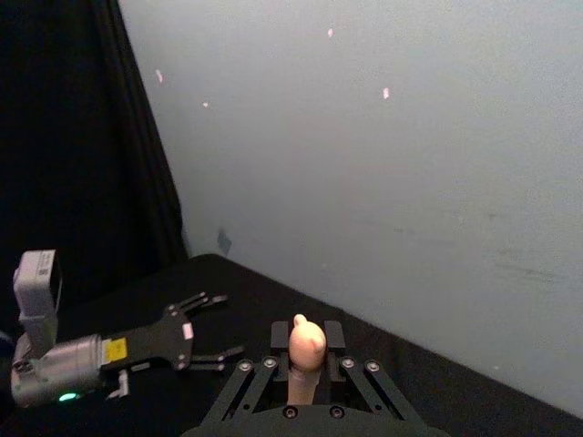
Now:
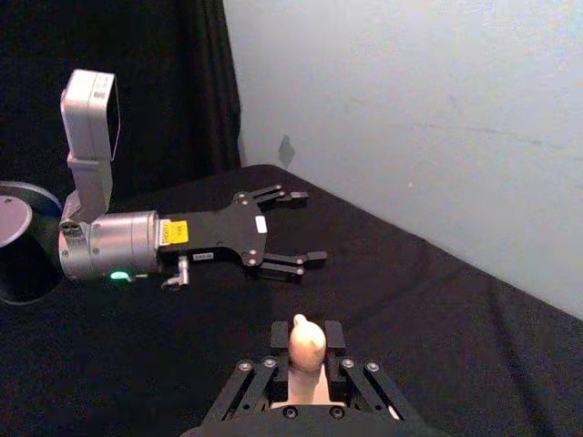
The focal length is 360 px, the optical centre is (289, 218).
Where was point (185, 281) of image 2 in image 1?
[125, 392]
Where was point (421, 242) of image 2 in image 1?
[339, 312]
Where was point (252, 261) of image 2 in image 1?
[181, 365]
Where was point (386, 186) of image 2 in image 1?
[306, 267]
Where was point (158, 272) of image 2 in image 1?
[102, 387]
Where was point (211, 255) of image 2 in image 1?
[148, 364]
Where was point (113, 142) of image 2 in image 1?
[56, 298]
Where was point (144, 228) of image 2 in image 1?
[87, 351]
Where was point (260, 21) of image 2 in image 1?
[186, 136]
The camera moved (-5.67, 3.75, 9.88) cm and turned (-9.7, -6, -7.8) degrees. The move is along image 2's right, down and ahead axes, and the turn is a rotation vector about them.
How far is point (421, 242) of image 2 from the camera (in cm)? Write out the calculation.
Same point in image 1: (339, 312)
Lens distortion: small
Corrected for the turn = (339, 312) rotated by (9.7, 6, 7.8) degrees = (367, 259)
Shift in x = 367 - 421 = -54 px
Pixels from centre = 367 - 289 = 78 px
Depth = (focal length * move right - pixels from centre * move ahead) / shift = (360 * (-5.67) - 78 * 9.88) / (-54) = (-2041.2 - 770.64) / (-54) = -2811.84 / (-54) = 52.1 cm
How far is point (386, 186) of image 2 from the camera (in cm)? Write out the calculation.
Same point in image 1: (306, 267)
Lens distortion: small
Corrected for the turn = (306, 267) rotated by (9.7, 6, 7.8) degrees = (341, 210)
Shift in x = 341 - 386 = -45 px
Pixels from centre = 341 - 289 = 52 px
Depth = (focal length * move right - pixels from centre * move ahead) / shift = (360 * (-5.67) - 52 * 9.88) / (-45) = (-2041.2 - 513.76) / (-45) = -2554.96 / (-45) = 56.8 cm
